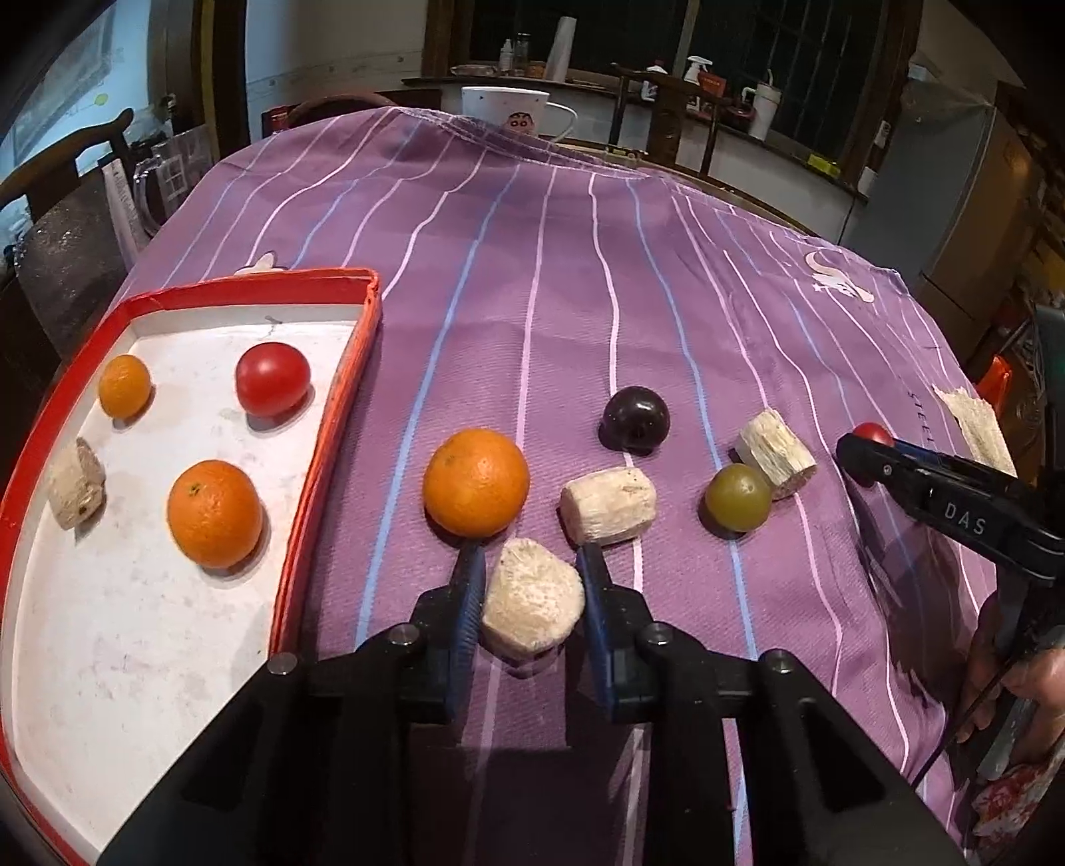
Query: If the image is turned a quarter turn clockwise, does the red tomato at (273, 378) end up lower or higher than the dark plum at (636, 418)?
Options: lower | higher
Result: higher
Query: If you edit the photo so the red tomato at (273, 378) and the dark plum at (636, 418) trade places, would the dark plum at (636, 418) then be on the right or left of the red tomato at (273, 378)?
Options: right | left
Result: left
